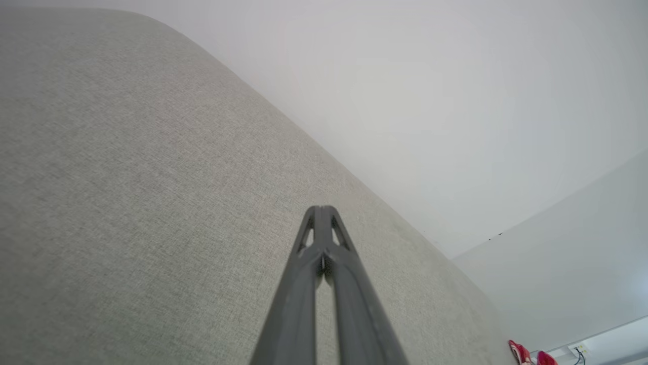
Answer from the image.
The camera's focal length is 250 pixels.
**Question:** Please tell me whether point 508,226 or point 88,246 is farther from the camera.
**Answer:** point 508,226

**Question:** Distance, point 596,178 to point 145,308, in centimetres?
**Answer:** 100.4 cm

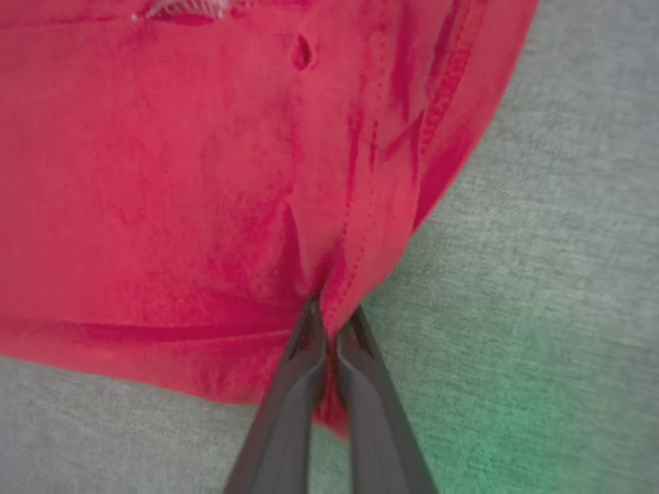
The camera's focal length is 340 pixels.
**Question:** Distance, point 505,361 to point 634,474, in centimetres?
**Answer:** 4.5 cm

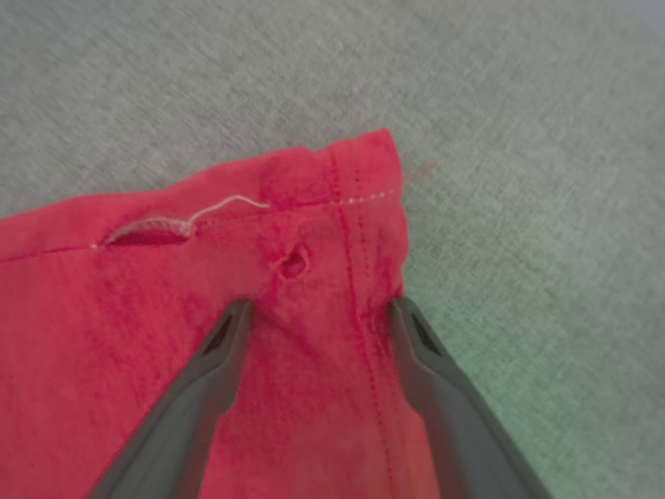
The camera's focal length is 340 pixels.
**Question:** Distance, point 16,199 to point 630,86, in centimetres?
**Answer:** 21.9 cm

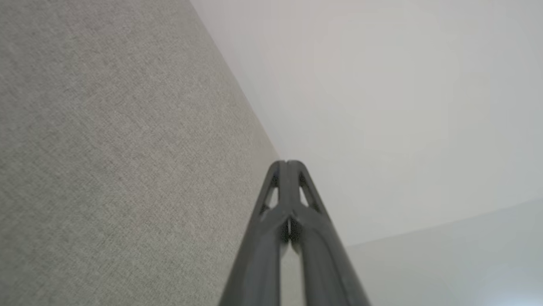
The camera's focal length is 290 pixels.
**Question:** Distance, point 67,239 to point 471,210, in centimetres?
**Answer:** 84.3 cm

